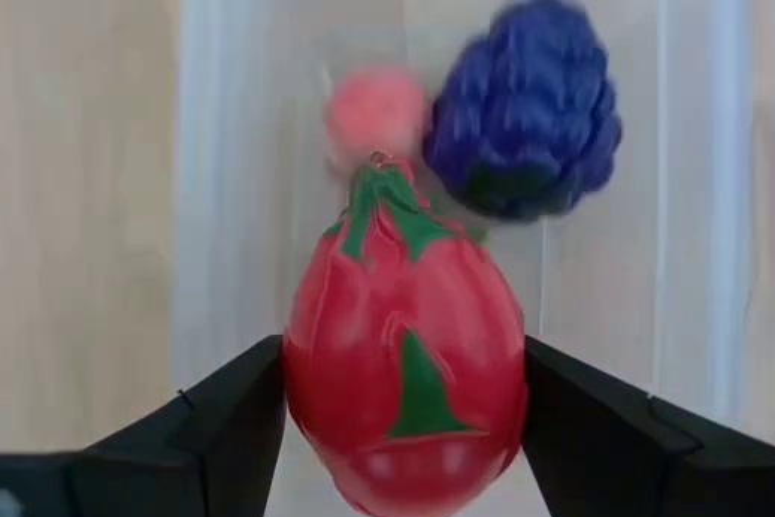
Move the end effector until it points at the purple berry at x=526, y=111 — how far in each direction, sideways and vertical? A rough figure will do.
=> right by 1 inch; up by 2 inches
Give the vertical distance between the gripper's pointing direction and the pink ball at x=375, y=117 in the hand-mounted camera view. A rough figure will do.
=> up by 2 inches
